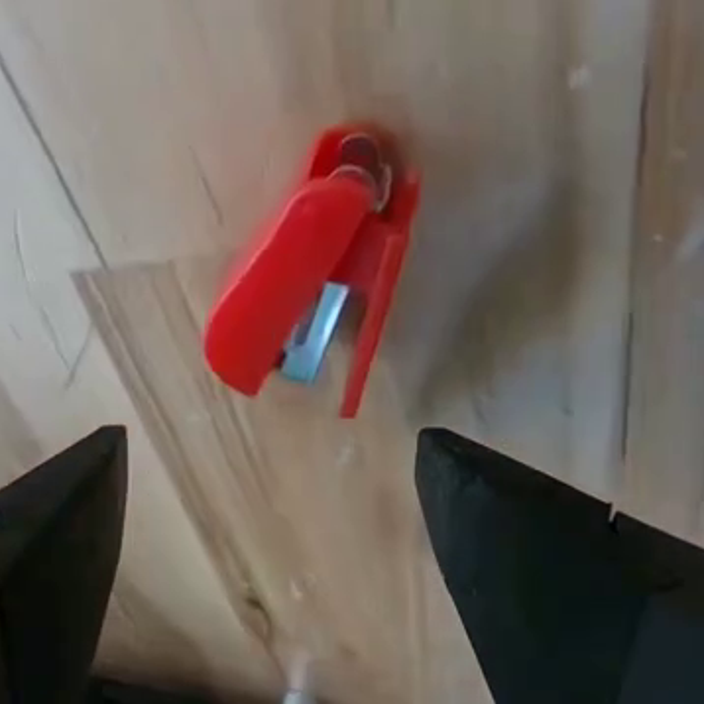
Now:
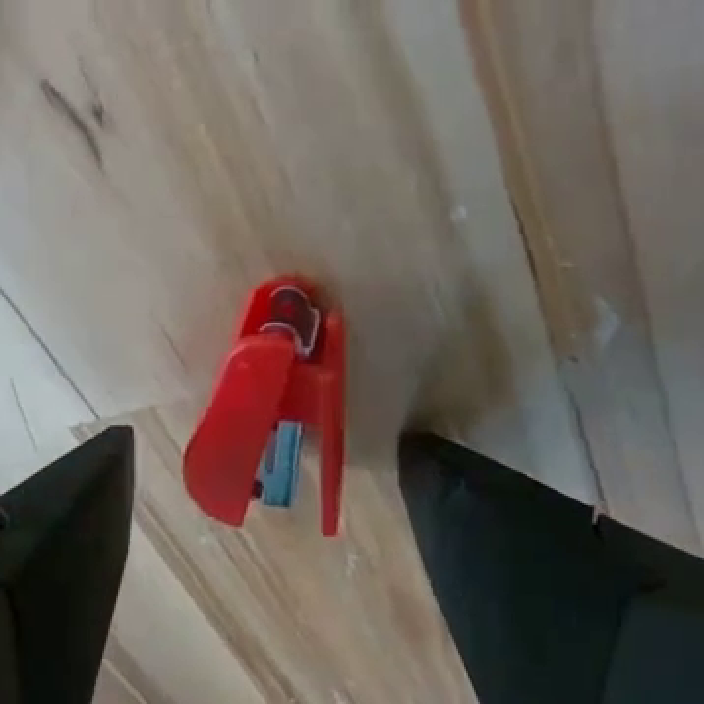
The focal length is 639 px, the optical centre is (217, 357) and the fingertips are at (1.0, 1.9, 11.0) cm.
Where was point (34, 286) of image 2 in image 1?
[62, 102]
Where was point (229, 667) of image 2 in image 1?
[190, 547]
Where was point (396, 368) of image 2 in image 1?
[458, 245]
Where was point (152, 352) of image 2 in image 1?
[184, 196]
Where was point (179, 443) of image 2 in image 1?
[192, 304]
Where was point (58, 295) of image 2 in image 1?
[88, 118]
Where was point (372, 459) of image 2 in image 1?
[398, 351]
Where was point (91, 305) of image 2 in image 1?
[125, 135]
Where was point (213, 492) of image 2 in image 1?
[233, 356]
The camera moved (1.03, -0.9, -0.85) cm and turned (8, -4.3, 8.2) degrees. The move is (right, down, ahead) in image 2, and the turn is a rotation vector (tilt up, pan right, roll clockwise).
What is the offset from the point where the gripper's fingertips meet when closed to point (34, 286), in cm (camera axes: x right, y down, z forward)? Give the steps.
Same point in image 1: (62, 102)
Lens distortion: small
Corrected for the turn = (62, 102) rotated by (-8, 4.3, -8.2) degrees = (91, 223)
Parallax in y = 223 - 286 = -63 px
Pixels from centre = 223 - 357 = -134 px
Depth = (focal length × move down - pixels from centre × move ahead) / parallax = (639 × (-0.9) - (-134) × (-0.85)) / (-63) = (-575.1 - 113.9) / (-63) = -689 / (-63) = 10.9 cm
Right of the camera = (x - centre x) × depth / focal length = (34 - 217) × 10.9 / 639 = -3.1 cm
Down from the camera = (y - centre y) × depth / focal length = (286 - 357) × 10.9 / 639 = -1.2 cm
Offset = (right, down, depth) - fingertips = (-3.1, -1.2, 10.9) - (1.0, 1.9, 11.0) = (-4.1, -3.1, -0.1) cm
Between the fingers? no
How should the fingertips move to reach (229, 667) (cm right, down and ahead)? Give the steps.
Same point in image 1: (190, 547)
Lens distortion: small
Corrected for the turn = (190, 547) rotated by (-8, 4.3, -8.2) degrees = (273, 648)
Parallax in x = 273 - 229 = 44 px
Pixels from centre = 273 - 217 = 56 px
Depth = (focal length × move right - pixels from centre × move ahead) / parallax = (639 × 1.03 - 56 × (-0.85)) / 44 = (658.17 - (-47.6)) / 44 = 705.77 / 44 = 16.0 cm
Right of the camera = (x - centre x) × depth / focal length = (229 - 217) × 16.0 / 639 = 0.3 cm
Down from the camera = (y - centre y) × depth / focal length = (667 - 357) × 16.0 / 639 = 7.8 cm
Offset = (right, down, depth) - fingertips = (0.3, 7.8, 16.0) - (1.0, 1.9, 11.0) = (-0.7, 5.9, 5.0) cm
Between the fingers? no
